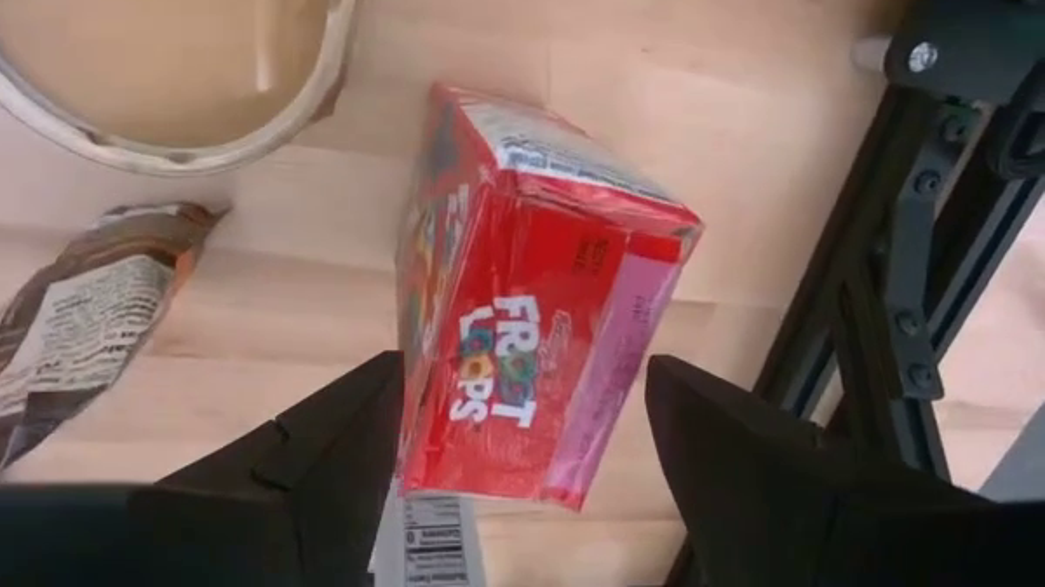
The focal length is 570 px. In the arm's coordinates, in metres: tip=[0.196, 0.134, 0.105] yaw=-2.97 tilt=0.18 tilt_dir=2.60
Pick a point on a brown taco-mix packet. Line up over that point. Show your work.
Brown taco-mix packet: pixel (51, 337)
Going straight down, the gripper lands at: (538, 373)
Gap right in the image ≈ -0.116 m
Gap up in the image ≈ -0.013 m, ignoring height (the point only appears above the landing spot because of the viewpoint)
Image right, in the arm's axes = (cos(yaw), sin(yaw)) = (cos(-2.97), sin(-2.97)) = (-0.985, -0.171)
Image up, in the arm's axes = (-sin(yaw), cos(yaw)) = (0.171, -0.985)
Move = gap right · image right + gap up · image up = -0.116 · (-0.985, -0.171) + (-0.013) · (0.171, -0.985) = (0.112, 0.033) m
New position = tip + move = (0.196, 0.134) + (0.112, 0.033) = (0.308, 0.167) m
Length of the move = √(0.112² + 0.033²) = 0.117 m
Already lined up (within 0.02 m)? 0.117 ≥ 0.02, so no
